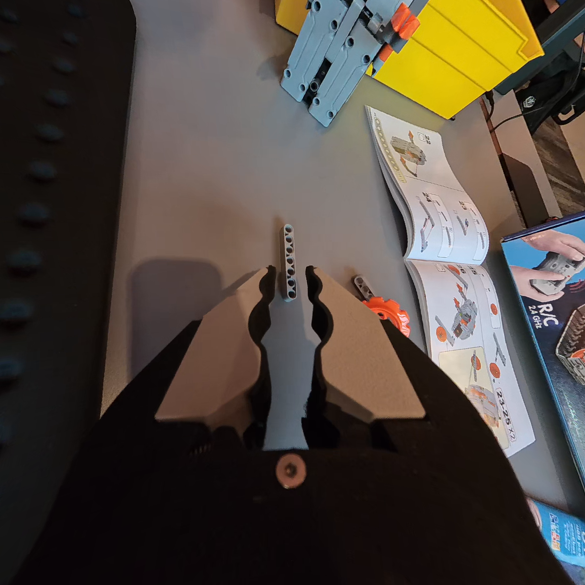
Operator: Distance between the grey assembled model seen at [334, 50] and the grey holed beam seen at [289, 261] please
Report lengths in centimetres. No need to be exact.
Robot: 17
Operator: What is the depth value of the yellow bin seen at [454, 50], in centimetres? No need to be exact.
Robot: 27
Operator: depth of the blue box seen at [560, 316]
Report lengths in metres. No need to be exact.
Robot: 0.25
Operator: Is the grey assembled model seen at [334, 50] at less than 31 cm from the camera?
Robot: yes
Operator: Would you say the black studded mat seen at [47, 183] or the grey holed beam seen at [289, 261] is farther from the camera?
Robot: grey holed beam
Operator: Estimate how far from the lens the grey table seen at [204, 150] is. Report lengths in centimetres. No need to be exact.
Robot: 18
